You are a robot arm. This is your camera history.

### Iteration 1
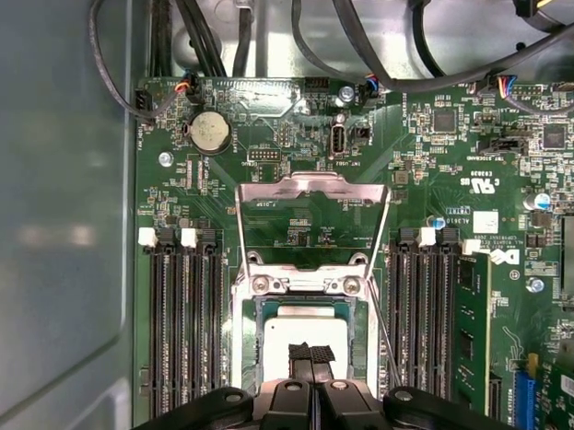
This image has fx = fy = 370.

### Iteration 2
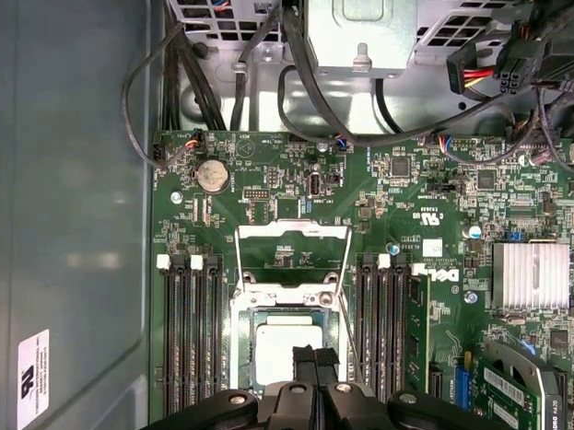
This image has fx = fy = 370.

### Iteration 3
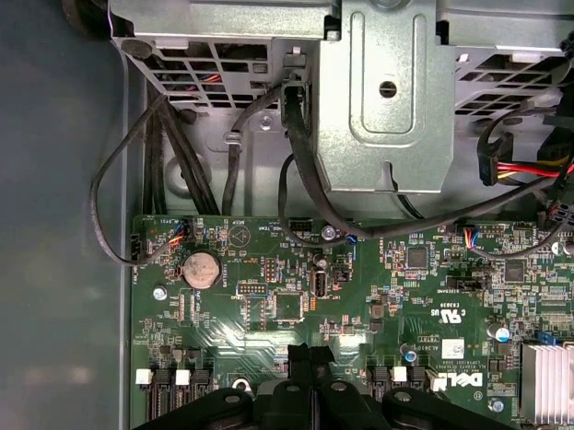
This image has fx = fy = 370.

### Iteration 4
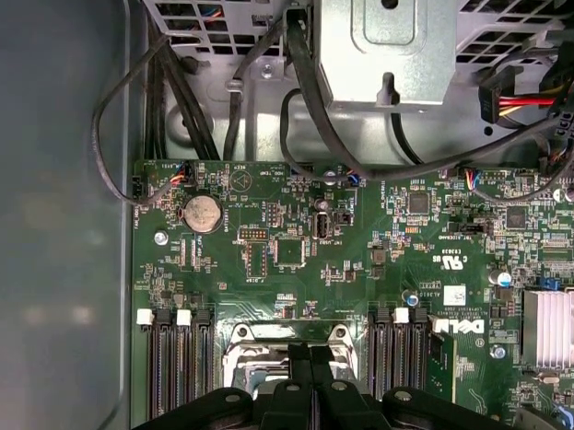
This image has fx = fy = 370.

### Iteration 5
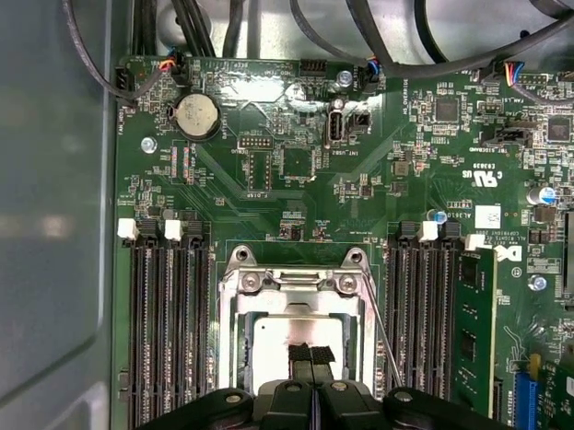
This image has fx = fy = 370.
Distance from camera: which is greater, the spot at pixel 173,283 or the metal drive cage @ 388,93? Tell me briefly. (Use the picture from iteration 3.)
the spot at pixel 173,283
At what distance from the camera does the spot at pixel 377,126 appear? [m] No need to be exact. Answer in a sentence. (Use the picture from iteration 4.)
It's about 0.22m away.
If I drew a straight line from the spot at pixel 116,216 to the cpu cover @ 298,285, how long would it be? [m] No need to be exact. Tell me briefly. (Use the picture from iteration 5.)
Around 0.09m.
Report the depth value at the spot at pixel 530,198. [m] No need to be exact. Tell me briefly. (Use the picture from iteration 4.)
Approximately 0.20m.
